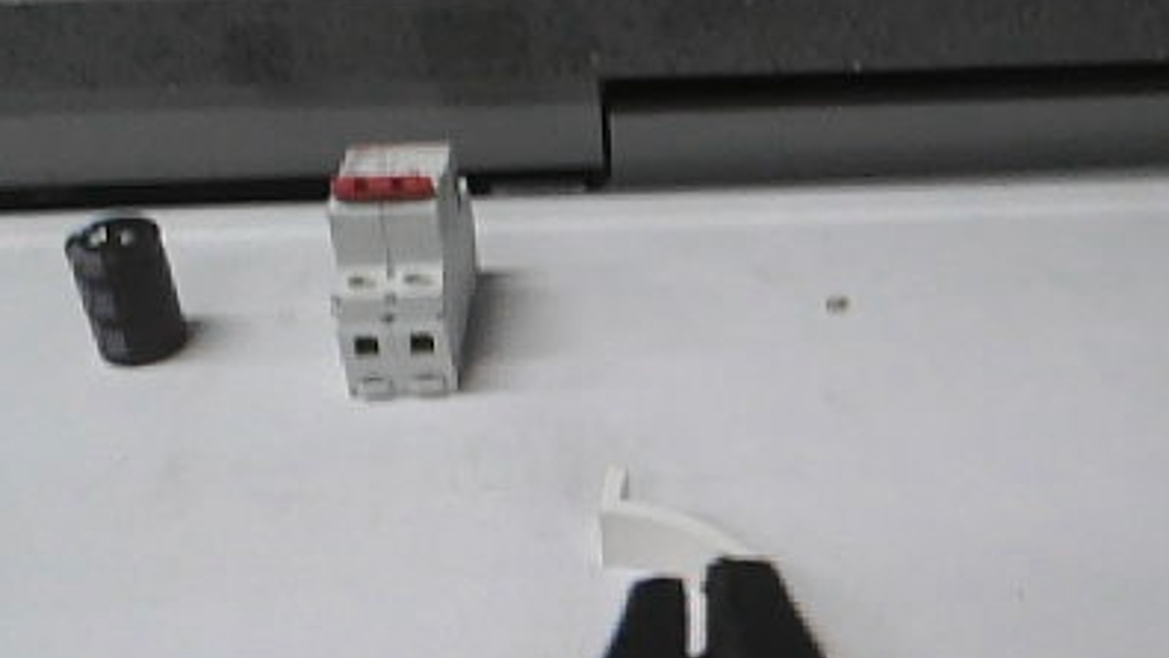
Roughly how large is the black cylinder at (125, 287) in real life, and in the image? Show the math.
Actual size ≈ 5.0 cm
Endpoints: (106, 220), (147, 362)
Apparent size = √((147 − 106)² + (362 − 220)²) = 148 px
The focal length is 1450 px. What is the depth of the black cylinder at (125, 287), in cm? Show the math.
Distance from the camera = focal length × actual size ÷ apparent size = 1450 × 5.0 ÷ 148 = 49.0 cm
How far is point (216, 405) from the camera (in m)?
0.48
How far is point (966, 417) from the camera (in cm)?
46.4
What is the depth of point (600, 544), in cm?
42.0
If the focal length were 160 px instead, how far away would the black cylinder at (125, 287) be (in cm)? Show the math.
Distance from the camera = focal length × actual size ÷ apparent size = 160 × 5.0 ÷ 148 = 5.4 cm
